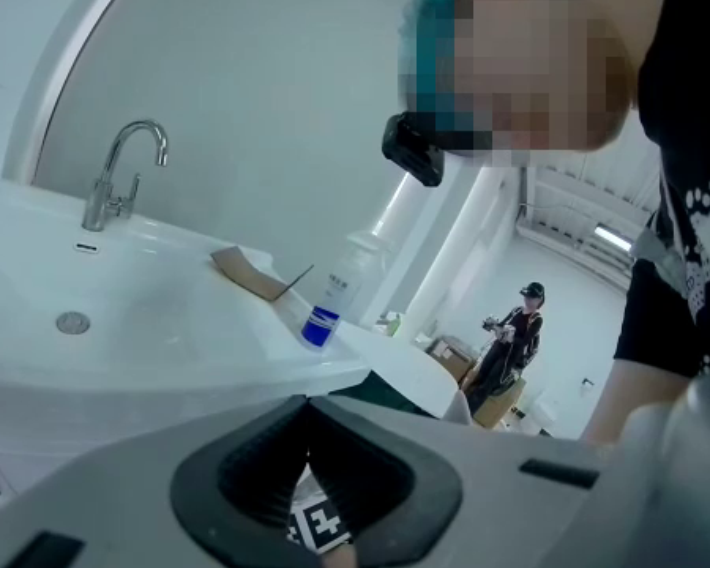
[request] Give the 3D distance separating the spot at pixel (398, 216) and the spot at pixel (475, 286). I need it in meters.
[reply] 2.283 m
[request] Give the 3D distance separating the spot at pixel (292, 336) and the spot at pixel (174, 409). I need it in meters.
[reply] 0.275 m
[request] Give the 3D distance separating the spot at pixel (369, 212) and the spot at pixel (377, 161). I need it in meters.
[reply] 0.287 m
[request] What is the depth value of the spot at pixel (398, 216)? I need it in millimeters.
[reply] 1481 mm
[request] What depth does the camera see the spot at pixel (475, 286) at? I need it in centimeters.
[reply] 323.0 cm
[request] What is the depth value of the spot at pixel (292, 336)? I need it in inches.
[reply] 17.8 in
